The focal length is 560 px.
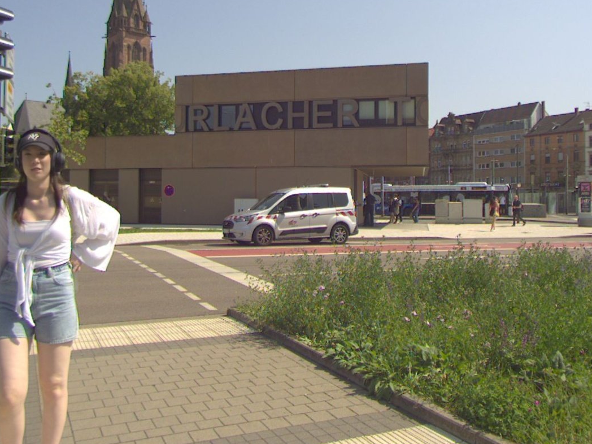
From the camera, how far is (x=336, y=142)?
26.9m

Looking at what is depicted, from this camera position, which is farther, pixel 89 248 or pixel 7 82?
pixel 7 82

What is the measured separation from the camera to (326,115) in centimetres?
2726

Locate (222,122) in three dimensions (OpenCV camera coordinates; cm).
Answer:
(-376, -488, 2810)

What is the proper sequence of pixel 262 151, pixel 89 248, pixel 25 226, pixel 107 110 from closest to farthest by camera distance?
pixel 25 226, pixel 89 248, pixel 262 151, pixel 107 110

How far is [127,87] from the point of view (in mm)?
73333

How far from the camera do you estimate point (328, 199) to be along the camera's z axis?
17959 millimetres

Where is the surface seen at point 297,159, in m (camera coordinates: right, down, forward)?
(0.05, -2.98, 27.38)

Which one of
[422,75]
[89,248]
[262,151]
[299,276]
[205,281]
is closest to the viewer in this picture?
[89,248]

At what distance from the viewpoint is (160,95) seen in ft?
245

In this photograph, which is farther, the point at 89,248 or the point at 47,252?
the point at 89,248

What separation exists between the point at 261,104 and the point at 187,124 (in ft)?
13.2

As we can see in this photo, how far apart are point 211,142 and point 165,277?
19.7m

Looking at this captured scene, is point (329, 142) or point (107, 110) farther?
point (107, 110)

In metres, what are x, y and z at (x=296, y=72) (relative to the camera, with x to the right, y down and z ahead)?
(0.04, -7.11, 27.16)

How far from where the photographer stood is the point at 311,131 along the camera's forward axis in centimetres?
2716

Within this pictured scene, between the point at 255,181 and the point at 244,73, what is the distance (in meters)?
5.27

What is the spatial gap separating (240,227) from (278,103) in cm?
1247

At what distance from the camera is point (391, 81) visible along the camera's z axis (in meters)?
26.3

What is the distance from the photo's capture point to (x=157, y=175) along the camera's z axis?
29.4 meters

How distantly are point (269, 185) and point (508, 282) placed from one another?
22.6 meters

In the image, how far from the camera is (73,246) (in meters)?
2.81

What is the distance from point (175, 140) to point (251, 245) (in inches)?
562
